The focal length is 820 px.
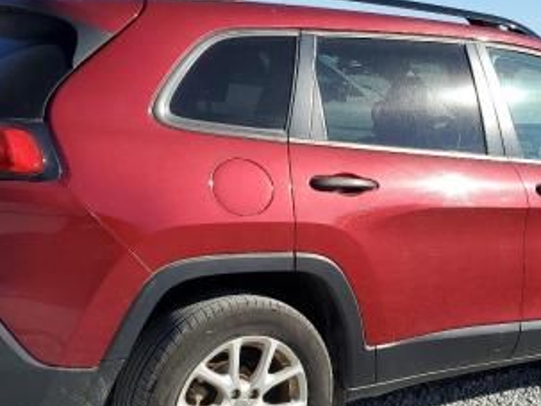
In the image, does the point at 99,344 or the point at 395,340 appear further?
the point at 395,340

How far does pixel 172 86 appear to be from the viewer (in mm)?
2762

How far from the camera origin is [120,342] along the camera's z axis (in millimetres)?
2621

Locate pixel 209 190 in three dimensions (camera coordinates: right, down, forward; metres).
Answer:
(-0.20, -0.04, 2.69)

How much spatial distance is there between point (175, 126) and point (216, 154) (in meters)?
0.16

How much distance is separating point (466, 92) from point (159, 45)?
132 centimetres

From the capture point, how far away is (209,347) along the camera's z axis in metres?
2.70

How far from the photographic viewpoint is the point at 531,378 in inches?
163

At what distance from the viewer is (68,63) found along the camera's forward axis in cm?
271

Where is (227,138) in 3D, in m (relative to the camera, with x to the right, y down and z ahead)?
(-0.14, -0.21, 2.79)

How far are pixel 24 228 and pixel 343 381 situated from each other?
4.33 ft

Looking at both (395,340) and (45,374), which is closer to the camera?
(45,374)

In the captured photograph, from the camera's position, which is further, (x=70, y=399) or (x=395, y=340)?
(x=395, y=340)

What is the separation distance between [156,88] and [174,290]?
667 mm

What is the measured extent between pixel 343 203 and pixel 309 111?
35 centimetres

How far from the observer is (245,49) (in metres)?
2.93

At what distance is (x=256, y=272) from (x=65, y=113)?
81 cm

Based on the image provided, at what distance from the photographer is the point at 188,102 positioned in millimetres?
2778

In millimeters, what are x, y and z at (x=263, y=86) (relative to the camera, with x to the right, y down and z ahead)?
(-22, -407, 2942)

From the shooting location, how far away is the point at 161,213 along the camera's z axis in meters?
2.60

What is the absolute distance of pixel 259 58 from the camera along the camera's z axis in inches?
116
